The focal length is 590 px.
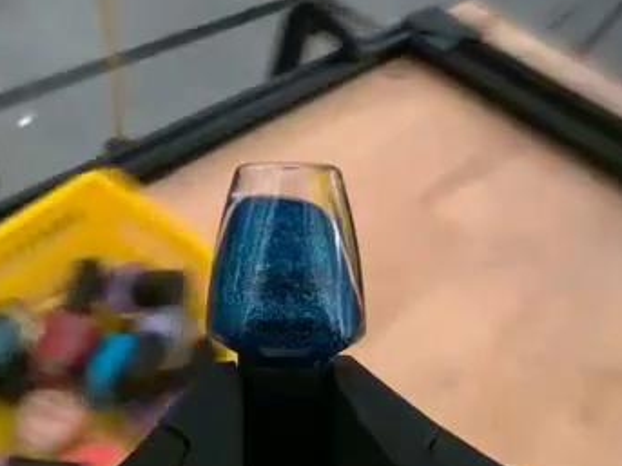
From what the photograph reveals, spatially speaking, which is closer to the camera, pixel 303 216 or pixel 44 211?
pixel 303 216

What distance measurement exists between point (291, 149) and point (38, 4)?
193.1 centimetres

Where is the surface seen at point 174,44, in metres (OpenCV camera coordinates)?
(-0.469, -0.643, 2.005)

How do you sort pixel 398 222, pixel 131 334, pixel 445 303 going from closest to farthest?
pixel 131 334, pixel 445 303, pixel 398 222

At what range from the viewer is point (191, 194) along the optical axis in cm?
35.2

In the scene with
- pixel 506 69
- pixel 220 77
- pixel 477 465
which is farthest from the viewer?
pixel 220 77

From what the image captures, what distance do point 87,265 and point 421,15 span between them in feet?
1.375

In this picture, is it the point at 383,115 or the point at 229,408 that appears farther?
the point at 383,115

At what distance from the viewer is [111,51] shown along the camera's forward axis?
6.156 feet

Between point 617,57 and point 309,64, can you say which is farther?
point 617,57

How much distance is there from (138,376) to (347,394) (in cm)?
15.7

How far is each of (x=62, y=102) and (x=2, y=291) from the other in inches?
61.59

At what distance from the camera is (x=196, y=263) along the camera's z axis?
9.98 inches

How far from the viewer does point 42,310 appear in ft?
0.770

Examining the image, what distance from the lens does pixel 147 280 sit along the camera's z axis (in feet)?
0.809

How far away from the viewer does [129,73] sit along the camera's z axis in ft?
5.963

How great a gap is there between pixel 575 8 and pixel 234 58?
6.479 ft

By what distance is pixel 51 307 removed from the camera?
23.7cm

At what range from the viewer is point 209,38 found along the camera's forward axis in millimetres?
2089

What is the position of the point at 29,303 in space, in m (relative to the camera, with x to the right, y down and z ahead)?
(-0.123, 0.031, 0.241)

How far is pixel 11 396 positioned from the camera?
21.7 centimetres

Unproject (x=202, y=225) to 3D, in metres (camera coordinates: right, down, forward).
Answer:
(-0.064, -0.004, 0.339)

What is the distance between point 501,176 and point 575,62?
0.776ft
